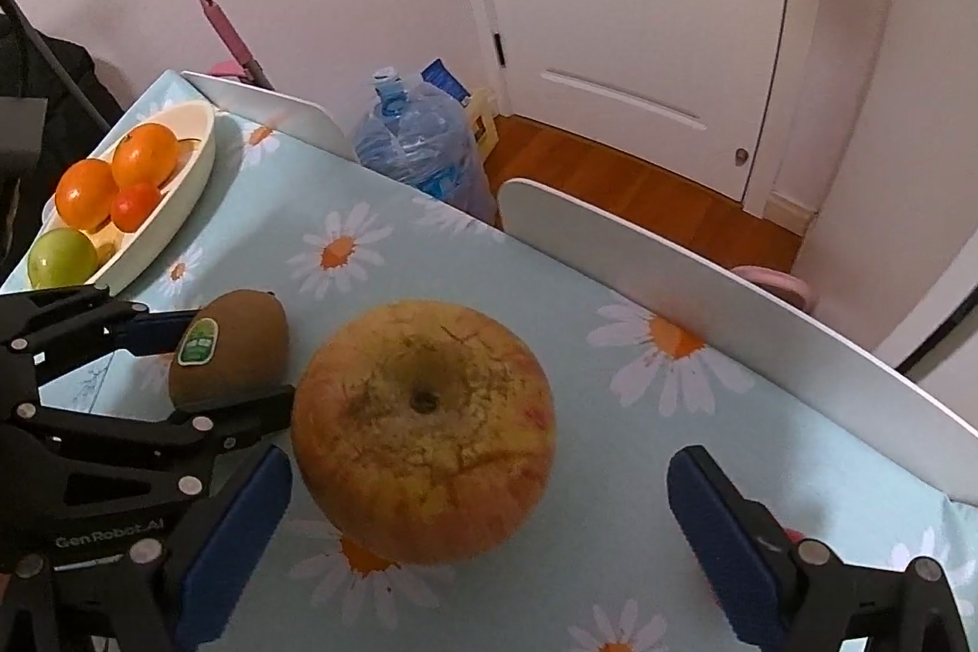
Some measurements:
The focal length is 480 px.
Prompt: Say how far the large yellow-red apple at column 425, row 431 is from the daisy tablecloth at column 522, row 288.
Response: roughly 3.7 inches

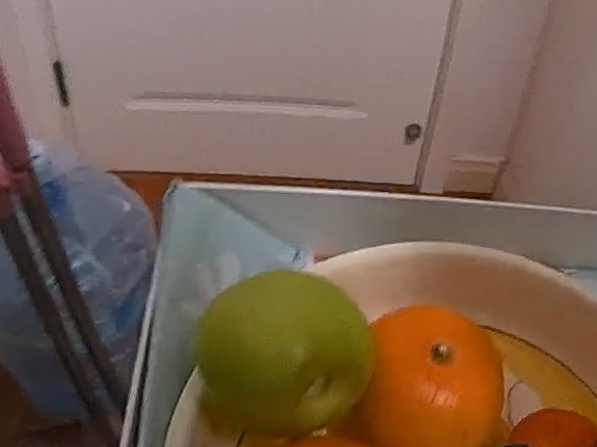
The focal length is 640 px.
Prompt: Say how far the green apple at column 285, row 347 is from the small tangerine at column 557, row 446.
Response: roughly 4.1 inches

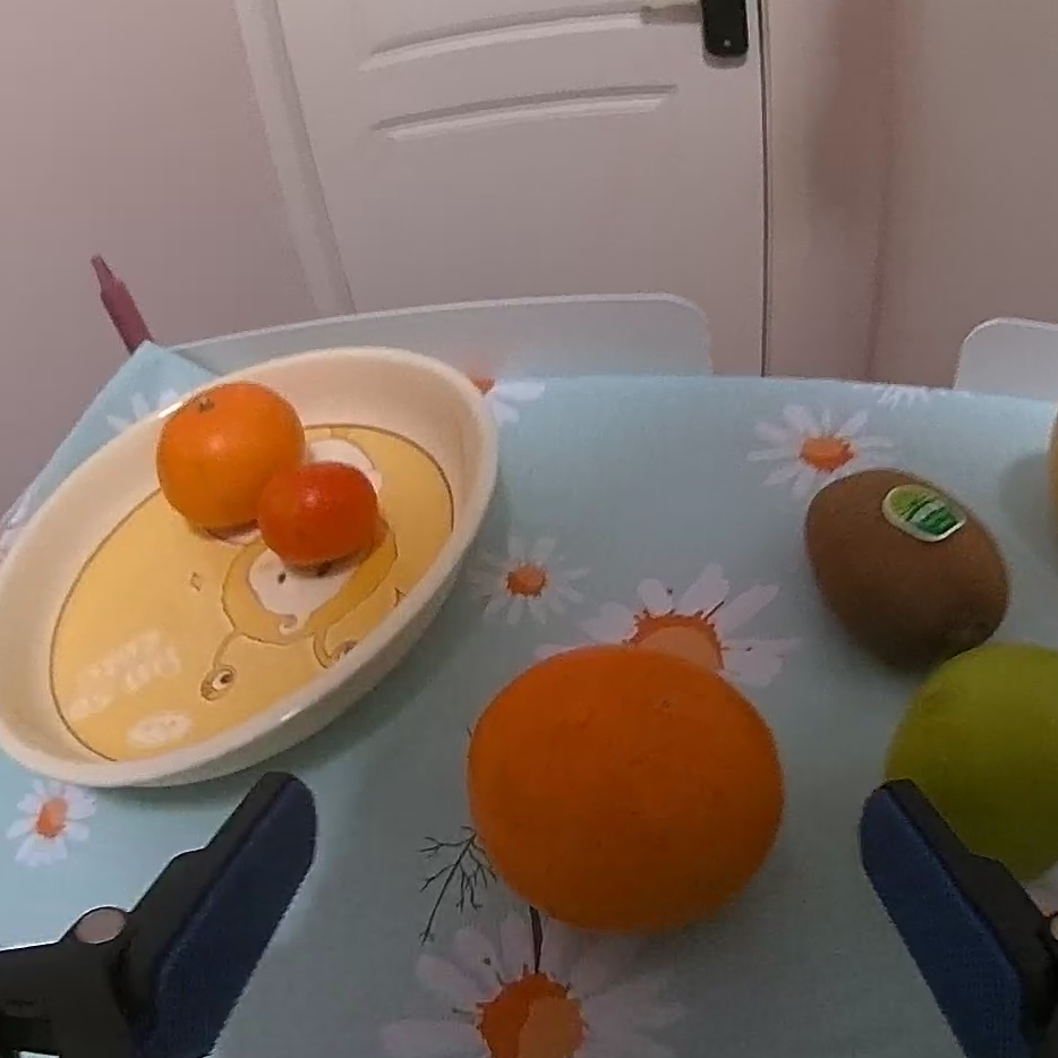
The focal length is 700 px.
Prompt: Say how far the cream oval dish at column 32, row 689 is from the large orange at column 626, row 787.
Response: roughly 8.0 inches

